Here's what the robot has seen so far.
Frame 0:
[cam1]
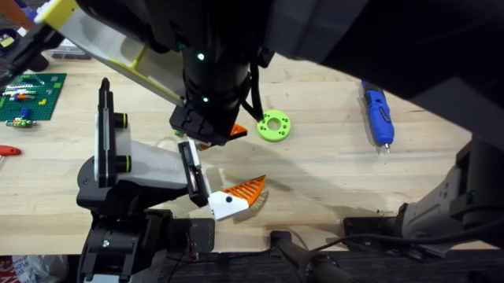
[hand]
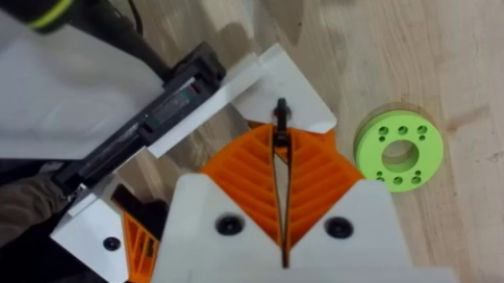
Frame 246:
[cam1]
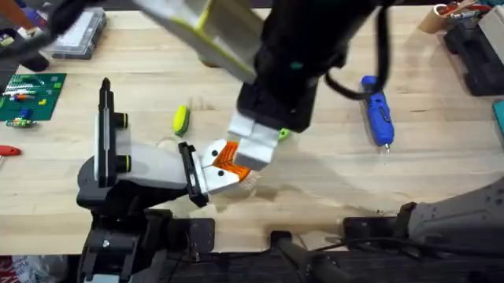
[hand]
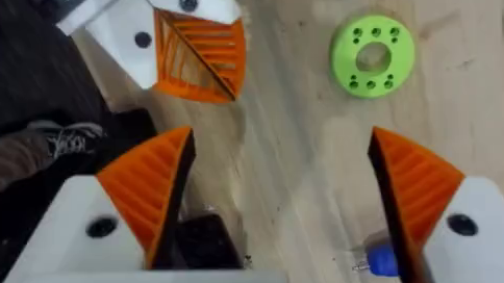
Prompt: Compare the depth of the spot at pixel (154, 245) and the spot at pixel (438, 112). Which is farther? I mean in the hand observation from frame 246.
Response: the spot at pixel (438, 112)

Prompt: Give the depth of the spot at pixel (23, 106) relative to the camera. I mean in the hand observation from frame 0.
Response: around 13.4 cm

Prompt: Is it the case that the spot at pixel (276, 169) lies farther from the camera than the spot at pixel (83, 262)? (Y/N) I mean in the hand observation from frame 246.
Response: Y

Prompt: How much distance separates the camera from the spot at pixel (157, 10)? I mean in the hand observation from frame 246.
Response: around 22.9 cm

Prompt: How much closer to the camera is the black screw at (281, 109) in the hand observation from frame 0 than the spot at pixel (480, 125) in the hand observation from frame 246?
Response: 25.0 cm

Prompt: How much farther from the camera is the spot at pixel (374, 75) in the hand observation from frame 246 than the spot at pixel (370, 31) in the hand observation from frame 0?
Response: 5.4 cm

